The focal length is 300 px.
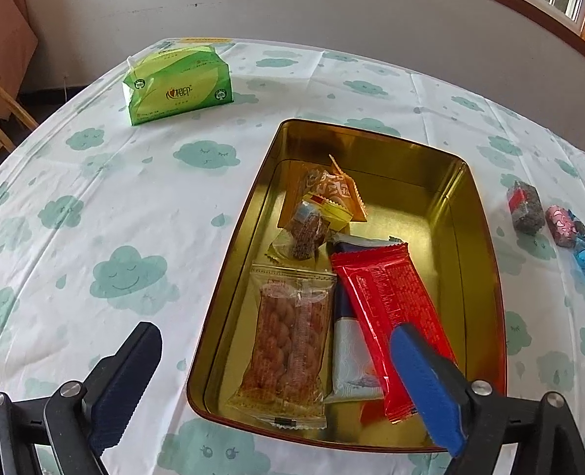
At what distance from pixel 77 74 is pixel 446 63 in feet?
6.722

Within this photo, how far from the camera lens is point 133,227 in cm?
23.5

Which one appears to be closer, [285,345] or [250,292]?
[285,345]

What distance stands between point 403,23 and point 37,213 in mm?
1218

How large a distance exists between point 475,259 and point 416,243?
57 millimetres

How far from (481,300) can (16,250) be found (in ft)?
1.359

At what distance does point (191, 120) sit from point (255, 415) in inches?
12.56

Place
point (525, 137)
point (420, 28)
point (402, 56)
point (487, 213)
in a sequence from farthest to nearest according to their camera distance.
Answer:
point (402, 56), point (420, 28), point (525, 137), point (487, 213)

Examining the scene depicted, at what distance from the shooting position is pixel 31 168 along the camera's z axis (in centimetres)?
27.9

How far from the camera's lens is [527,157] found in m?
0.360

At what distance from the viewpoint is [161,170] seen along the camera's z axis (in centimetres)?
27.7

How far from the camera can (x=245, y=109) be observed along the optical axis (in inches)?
13.67

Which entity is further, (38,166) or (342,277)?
(38,166)

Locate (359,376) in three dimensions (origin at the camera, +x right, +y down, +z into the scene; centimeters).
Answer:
(4.0, 8.1, 16.0)

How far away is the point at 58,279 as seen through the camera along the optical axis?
0.198 metres

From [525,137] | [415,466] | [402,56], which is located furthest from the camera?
[402,56]

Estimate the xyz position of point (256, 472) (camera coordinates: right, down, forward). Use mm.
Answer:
(-19, 139, 138)

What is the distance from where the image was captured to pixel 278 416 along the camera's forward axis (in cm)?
14.8

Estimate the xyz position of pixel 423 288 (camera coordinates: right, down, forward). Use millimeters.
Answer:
(88, 34, 187)

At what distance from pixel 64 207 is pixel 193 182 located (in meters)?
0.144

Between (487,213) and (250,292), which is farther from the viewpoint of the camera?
(487,213)

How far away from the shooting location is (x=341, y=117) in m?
0.351

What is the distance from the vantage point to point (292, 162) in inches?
10.94
